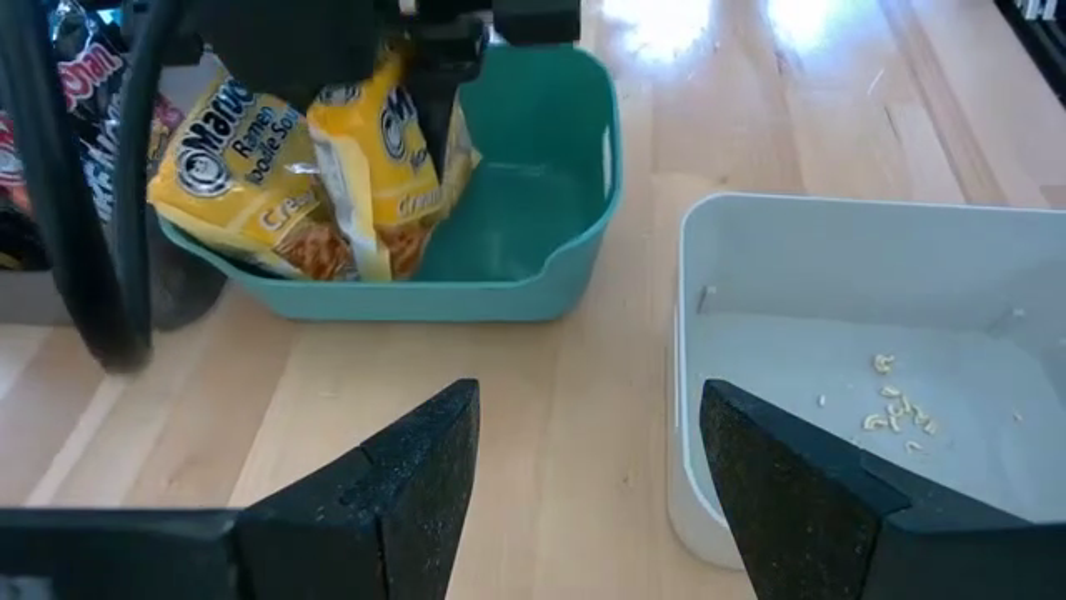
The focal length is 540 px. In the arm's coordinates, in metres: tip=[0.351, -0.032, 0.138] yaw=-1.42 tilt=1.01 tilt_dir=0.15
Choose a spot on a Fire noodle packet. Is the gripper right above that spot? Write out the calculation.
Fire noodle packet: pixel (90, 50)
Where the gripper would land: (567, 566)
Error right in the picture ≈ -0.234 m
Error up in the picture ≈ 0.216 m
Picture right, in the arm's axes = (cos(yaw), sin(yaw)) = (cos(-1.42), sin(-1.42)) = (0.150, -0.989)
Picture up, in the arm's axes = (-sin(yaw), cos(yaw)) = (0.989, 0.150)
Move = error right × picture right + error up × picture up = -0.234 × (0.150, -0.989) + 0.216 × (0.989, 0.150) = (0.179, 0.264) m
Goal = tip + move = (0.351, -0.032) + (0.179, 0.264) = (0.530, 0.232) m
Length of the move = √(0.179² + 0.264²) = 0.319 m
Lined up (within 0.02 m)? 0.319 ≥ 0.02, so no
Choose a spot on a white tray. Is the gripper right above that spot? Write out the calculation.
White tray: pixel (826, 282)
Where the gripper would land: (567, 566)
Error right in the picture ≈ 0.130 m
Error up in the picture ≈ 0.118 m
Picture right, in the arm's axes = (cos(yaw), sin(yaw)) = (cos(-1.42), sin(-1.42)) = (0.150, -0.989)
Picture up, in the arm's axes = (-sin(yaw), cos(yaw)) = (0.989, 0.150)
Move = error right × picture right + error up × picture up = 0.130 × (0.150, -0.989) + 0.118 × (0.989, 0.150) = (0.136, -0.111) m
Goal = tip + move = (0.351, -0.032) + (0.136, -0.111) = (0.487, -0.143) m
Length of the move = √(0.136² + (-0.111)²) = 0.176 m
Lined up (within 0.02 m)? 0.176 ≥ 0.02, so no
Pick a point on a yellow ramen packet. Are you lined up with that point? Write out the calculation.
Yellow ramen packet: pixel (390, 197)
Where the gripper would land: (567, 566)
Error right in the picture ≈ -0.075 m
Error up in the picture ≈ 0.132 m
Picture right, in the arm's axes = (cos(yaw), sin(yaw)) = (cos(-1.42), sin(-1.42)) = (0.150, -0.989)
Picture up, in the arm's axes = (-sin(yaw), cos(yaw)) = (0.989, 0.150)
Move = error right × picture right + error up × picture up = -0.075 × (0.150, -0.989) + 0.132 × (0.989, 0.150) = (0.119, 0.094) m
Goal = tip + move = (0.351, -0.032) + (0.119, 0.094) = (0.470, 0.062) m
Length of the move = √(0.119² + 0.094²) = 0.152 m
Lined up (within 0.02 m)? 0.152 ≥ 0.02, so no
